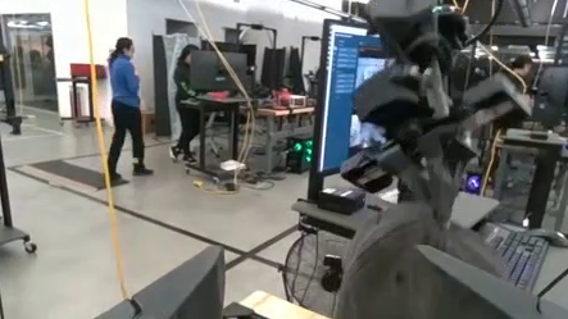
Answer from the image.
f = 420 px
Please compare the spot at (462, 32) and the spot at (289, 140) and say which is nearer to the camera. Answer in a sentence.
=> The nearer one is the spot at (462, 32).
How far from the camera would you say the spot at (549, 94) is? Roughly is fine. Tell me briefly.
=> Approximately 3.2 m.
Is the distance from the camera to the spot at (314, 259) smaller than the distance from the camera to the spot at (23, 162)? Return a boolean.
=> true
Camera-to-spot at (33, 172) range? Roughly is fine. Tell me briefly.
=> Around 4.5 m.
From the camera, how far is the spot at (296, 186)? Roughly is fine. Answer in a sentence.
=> I'd estimate 4.7 m.
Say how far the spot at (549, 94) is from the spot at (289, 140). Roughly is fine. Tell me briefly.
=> ~2.8 m
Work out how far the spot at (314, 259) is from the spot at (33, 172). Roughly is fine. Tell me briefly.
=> Looks like 3.7 m.
